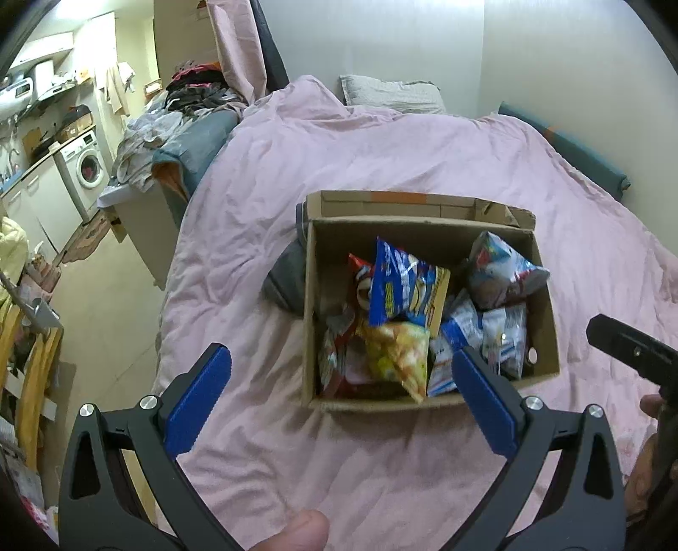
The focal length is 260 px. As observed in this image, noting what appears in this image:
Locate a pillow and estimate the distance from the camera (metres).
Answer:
(390, 91), 1.228 metres

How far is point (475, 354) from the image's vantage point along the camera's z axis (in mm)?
95

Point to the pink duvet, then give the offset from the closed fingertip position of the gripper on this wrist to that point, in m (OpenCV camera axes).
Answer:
(382, 148), offset (0.134, -0.434, 0.643)

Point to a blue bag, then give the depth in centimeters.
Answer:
[403,288], 22.1 centimeters

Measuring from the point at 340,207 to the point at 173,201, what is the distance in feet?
1.066

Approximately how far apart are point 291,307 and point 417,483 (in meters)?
0.276

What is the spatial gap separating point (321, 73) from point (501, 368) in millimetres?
1621

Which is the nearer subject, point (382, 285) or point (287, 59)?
point (382, 285)

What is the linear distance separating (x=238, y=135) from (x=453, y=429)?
0.697 metres

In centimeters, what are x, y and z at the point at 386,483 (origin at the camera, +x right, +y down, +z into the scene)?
(4.8, 22.1, 20.4)

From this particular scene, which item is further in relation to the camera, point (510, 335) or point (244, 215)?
point (244, 215)

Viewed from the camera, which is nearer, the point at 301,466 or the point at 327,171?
the point at 301,466

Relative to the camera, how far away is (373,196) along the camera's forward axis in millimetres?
426

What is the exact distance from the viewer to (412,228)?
0.273 meters

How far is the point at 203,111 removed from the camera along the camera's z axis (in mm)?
620

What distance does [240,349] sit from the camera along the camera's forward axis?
314 millimetres

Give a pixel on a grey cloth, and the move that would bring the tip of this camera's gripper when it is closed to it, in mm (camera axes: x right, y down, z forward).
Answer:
[286,271], offset (-77, -36, 239)

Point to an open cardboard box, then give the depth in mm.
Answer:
[312, 297], 253 mm

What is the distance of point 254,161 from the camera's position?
51.8cm

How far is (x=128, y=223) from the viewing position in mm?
646

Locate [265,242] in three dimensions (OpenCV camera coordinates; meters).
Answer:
(-0.138, -0.056, 0.464)

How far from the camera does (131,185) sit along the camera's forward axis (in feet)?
1.772

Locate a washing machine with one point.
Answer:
[87,163]
